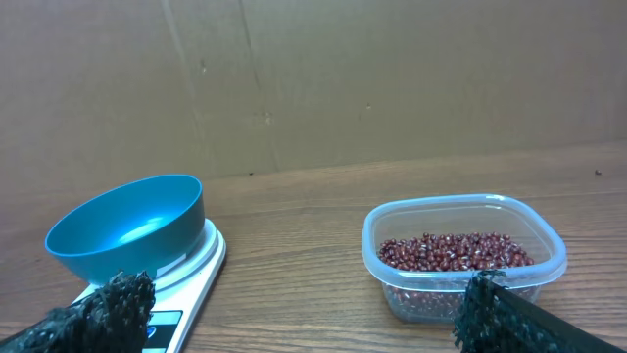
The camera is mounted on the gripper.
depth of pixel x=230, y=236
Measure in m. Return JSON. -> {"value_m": 0.467}
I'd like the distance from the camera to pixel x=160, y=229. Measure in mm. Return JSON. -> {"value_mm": 315}
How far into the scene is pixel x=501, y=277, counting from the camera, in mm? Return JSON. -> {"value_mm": 233}
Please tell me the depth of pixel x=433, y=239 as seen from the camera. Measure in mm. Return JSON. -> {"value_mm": 332}
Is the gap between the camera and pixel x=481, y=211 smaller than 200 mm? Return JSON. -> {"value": false}
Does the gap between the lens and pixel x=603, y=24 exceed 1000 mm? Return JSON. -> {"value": false}
